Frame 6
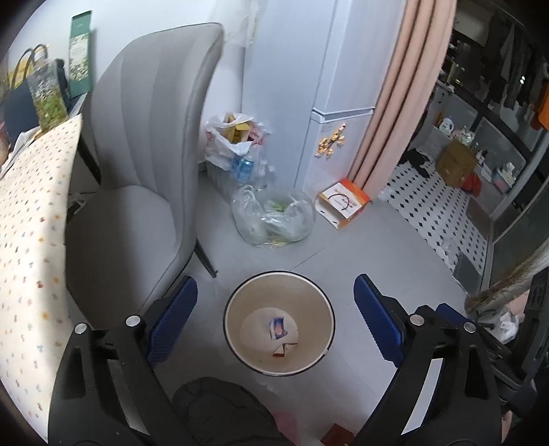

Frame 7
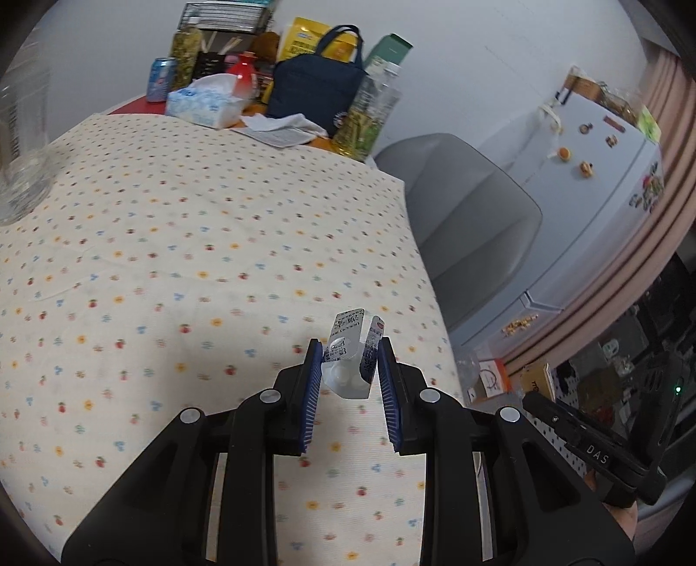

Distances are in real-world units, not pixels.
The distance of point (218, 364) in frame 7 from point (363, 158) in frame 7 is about 51.5 cm.
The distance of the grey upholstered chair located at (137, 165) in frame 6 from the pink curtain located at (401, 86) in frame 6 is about 110.5 cm.
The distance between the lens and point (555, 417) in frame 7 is 14.4 cm.
